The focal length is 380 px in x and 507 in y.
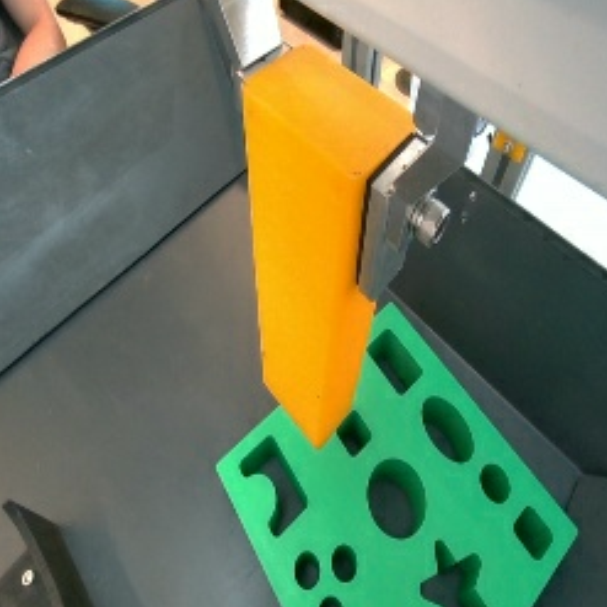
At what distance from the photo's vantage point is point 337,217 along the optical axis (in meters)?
0.119

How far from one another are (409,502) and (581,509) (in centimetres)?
16.2

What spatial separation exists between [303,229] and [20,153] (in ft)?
1.489

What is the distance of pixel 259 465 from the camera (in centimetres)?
39.0

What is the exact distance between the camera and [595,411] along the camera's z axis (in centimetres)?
36.5

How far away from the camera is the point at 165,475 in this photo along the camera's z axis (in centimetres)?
39.6

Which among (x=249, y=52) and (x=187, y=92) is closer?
(x=249, y=52)

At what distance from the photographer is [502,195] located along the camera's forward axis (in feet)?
1.193

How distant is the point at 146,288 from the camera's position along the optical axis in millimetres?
499

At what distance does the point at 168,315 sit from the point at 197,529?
7.86 inches

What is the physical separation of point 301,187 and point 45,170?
453 mm

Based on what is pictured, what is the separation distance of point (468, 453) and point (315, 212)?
316 mm

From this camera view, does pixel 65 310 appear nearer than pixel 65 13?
Yes

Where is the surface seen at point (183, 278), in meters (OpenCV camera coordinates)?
(-0.160, -0.025, 0.507)

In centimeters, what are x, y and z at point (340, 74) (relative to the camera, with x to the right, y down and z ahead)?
(1.2, -5.8, 12.9)

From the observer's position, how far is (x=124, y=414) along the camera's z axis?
42.4 centimetres

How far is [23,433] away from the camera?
41.2cm

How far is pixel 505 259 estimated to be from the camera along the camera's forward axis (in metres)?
0.380

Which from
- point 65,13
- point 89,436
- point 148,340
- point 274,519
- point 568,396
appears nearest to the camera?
point 274,519

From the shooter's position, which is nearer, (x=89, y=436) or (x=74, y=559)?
(x=74, y=559)

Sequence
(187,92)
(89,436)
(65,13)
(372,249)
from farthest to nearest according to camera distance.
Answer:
(65,13)
(187,92)
(89,436)
(372,249)

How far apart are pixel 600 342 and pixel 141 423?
45.8 centimetres

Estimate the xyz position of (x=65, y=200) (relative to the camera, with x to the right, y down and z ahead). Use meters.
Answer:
(-0.291, -0.095, 0.462)
